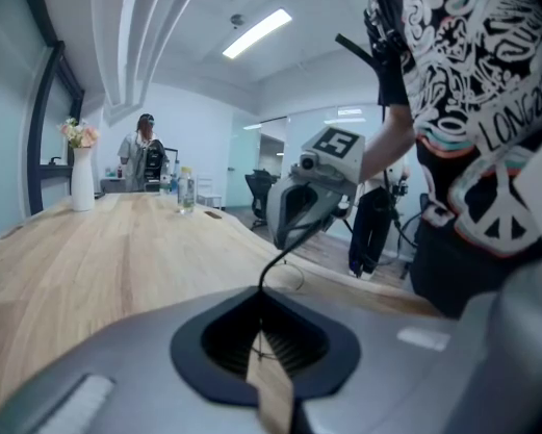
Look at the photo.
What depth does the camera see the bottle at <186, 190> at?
20.8 inches
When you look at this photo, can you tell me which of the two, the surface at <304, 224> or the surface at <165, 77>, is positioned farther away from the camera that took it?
the surface at <165, 77>
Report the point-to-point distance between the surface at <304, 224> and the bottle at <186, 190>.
20.0 inches
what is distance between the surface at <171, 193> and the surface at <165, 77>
132.5 inches
